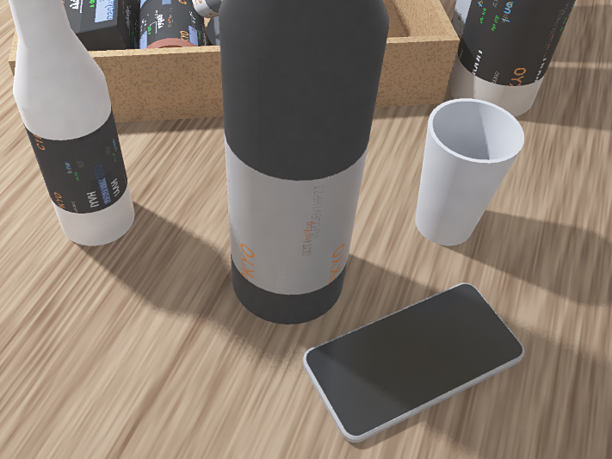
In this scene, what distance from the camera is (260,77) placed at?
0.32m

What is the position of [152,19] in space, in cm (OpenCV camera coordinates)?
(-14.6, -19.9, 61.4)

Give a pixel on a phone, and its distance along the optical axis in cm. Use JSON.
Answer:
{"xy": [410, 361], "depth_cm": 46.3}

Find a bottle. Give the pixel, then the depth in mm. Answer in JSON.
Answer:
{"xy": [66, 111], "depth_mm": 416}

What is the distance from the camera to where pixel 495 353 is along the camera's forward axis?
47.1 cm

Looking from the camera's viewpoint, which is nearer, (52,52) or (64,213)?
(52,52)

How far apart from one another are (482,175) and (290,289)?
0.16 m

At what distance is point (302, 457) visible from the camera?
0.42m

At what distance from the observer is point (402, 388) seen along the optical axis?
17.69 inches

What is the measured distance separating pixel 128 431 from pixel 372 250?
0.23m

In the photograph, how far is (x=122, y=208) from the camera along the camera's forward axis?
0.51 metres

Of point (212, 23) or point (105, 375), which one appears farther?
point (212, 23)

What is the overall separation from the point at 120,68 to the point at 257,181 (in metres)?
0.26

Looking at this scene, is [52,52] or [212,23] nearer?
[52,52]

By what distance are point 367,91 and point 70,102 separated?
199 mm

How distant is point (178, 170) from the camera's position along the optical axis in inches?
22.81

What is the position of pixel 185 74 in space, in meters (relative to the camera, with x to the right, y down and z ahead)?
(-0.109, -0.140, 0.585)

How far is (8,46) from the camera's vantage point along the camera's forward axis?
680 mm

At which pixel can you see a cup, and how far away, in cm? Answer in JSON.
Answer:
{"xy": [460, 177], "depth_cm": 47.1}

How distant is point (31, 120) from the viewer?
424mm
